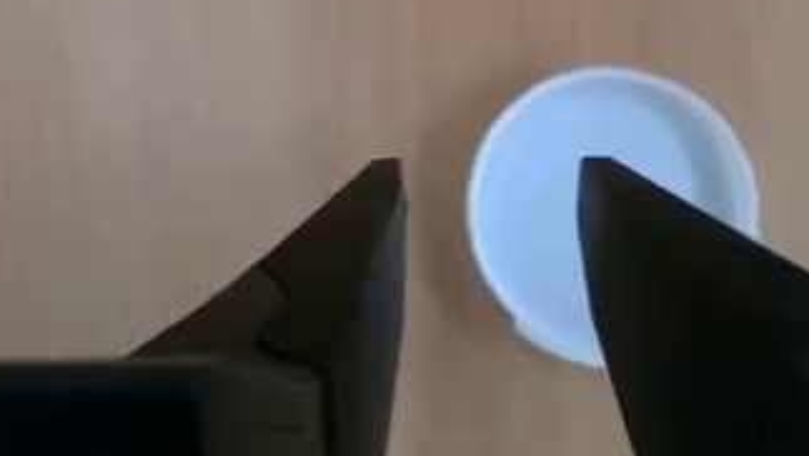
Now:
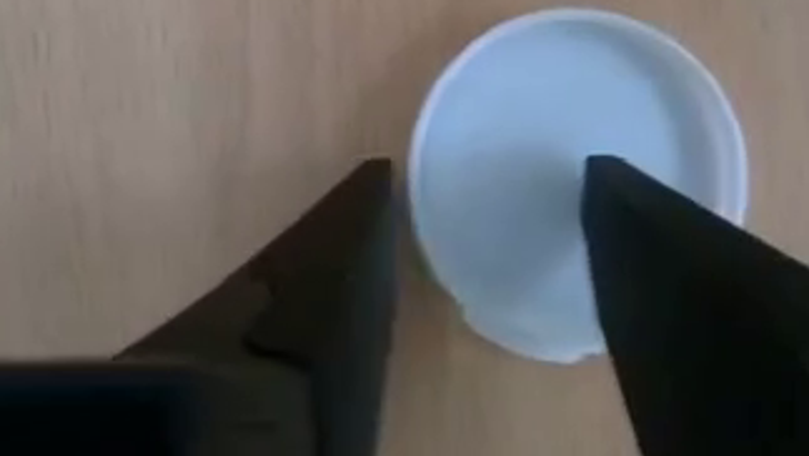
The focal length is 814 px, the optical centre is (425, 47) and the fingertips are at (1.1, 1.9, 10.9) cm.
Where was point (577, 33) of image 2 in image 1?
[616, 88]
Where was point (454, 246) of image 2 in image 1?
[508, 267]
